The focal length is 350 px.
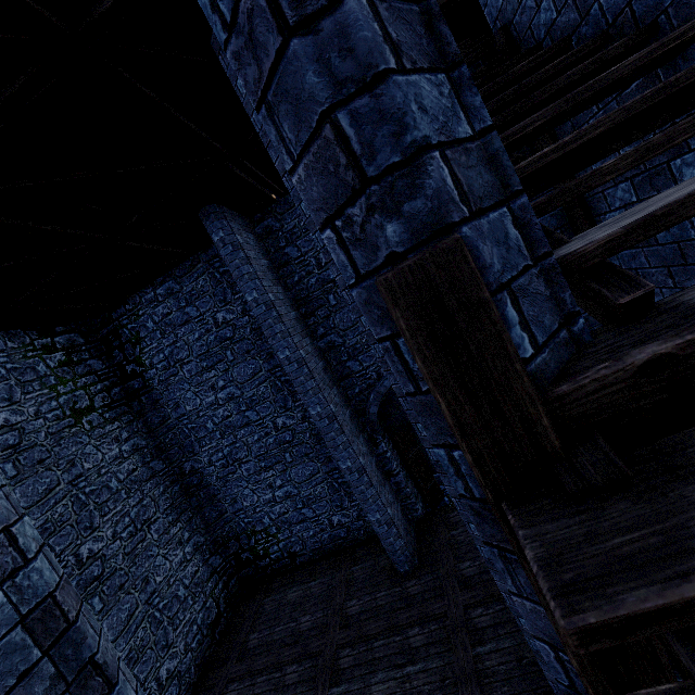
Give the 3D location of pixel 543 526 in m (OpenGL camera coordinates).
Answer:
(0.42, -0.38, -0.74)

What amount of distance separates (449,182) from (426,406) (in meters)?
0.61

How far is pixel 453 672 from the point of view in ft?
19.9

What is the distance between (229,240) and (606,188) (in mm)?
6900

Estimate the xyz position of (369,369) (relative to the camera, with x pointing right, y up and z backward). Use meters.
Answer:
(0.62, -0.62, -9.64)

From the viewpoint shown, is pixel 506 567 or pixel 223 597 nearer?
pixel 506 567

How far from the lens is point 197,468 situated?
11062mm

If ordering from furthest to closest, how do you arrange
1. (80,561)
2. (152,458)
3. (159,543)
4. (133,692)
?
(152,458) → (159,543) → (80,561) → (133,692)

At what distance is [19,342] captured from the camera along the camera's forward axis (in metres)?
8.67

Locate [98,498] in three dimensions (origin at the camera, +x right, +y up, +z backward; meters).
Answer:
(-6.21, -3.77, -8.66)

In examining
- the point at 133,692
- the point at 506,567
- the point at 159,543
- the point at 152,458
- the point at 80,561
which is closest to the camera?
the point at 506,567

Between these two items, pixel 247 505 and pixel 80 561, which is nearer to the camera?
pixel 80 561

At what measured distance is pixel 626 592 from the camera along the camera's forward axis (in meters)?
0.55

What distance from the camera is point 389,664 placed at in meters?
6.76

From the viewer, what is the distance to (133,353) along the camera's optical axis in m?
10.7

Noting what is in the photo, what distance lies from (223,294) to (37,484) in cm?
603

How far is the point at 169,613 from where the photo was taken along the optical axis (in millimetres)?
8953

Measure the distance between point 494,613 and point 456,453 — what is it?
25.6 ft

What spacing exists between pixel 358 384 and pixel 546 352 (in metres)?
8.92

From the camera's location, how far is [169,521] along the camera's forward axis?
10148 mm

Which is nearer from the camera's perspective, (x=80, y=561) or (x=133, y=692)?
(x=133, y=692)

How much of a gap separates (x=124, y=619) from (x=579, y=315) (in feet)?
36.3

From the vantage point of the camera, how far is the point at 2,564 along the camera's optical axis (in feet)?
5.12
